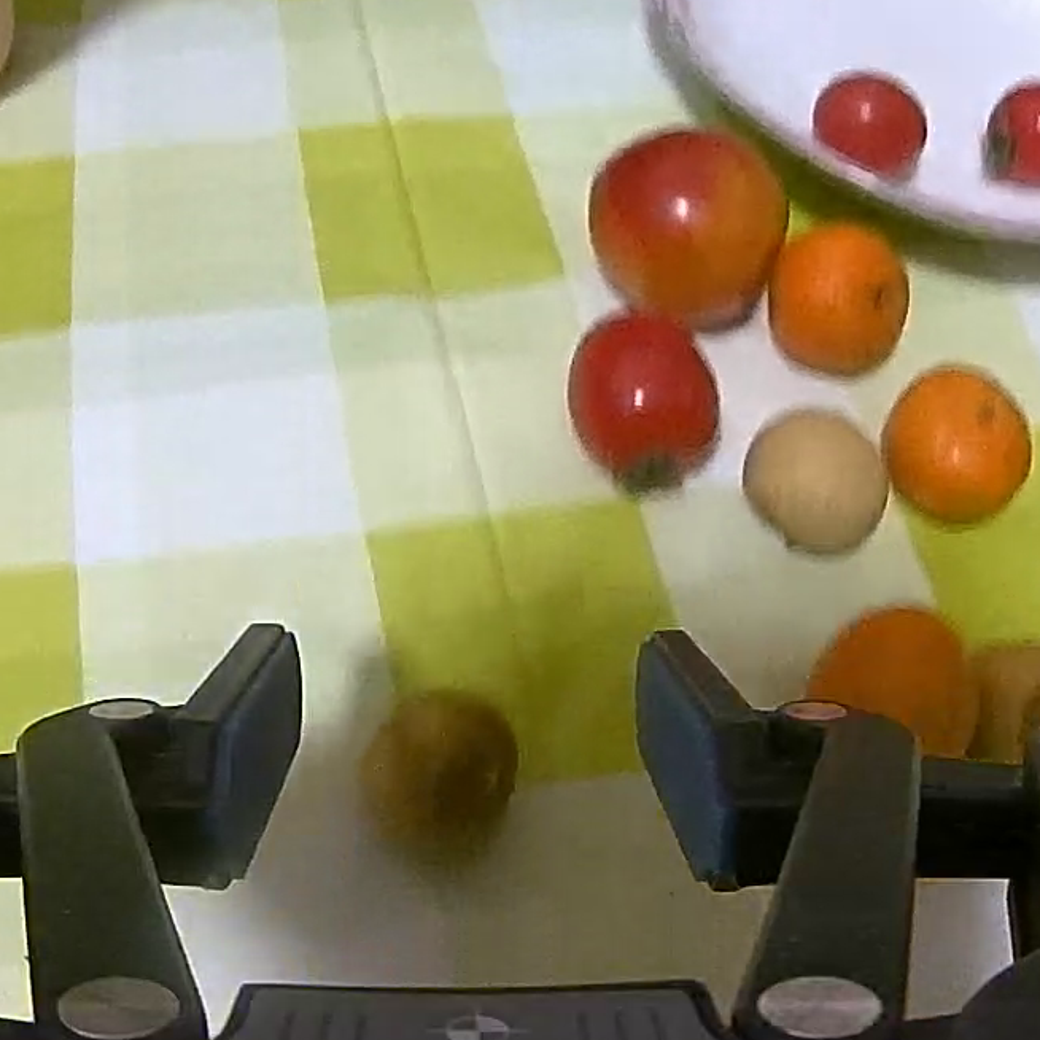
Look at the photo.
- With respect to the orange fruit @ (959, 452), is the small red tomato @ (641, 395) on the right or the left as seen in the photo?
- Left.
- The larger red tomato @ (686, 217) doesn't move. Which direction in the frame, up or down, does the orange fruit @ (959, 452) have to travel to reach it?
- Up.
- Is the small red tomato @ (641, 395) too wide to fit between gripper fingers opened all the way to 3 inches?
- No.
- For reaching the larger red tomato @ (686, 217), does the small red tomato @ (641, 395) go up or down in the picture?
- Up.
